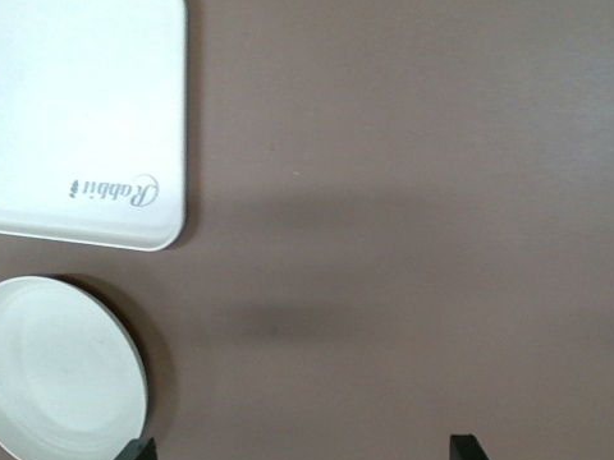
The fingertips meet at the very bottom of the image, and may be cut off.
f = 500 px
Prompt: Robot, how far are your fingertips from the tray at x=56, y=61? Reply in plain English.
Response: Straight-line range from the fingertips to the tray at x=56, y=61: 40.1 centimetres.

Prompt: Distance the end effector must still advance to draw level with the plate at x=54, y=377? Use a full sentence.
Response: Along the gripper's pointing direction, the plate at x=54, y=377 lies ahead of the fingertips by 30.4 centimetres.

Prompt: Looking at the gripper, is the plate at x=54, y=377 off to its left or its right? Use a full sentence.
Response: Relative to the end effector, the plate at x=54, y=377 falls on the left.

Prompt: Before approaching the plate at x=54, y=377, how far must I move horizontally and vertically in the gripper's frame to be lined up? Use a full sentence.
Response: The alignment correction needed for the plate at x=54, y=377 in the tool frame is 25.9 centimetres left and 8.4 centimetres down.

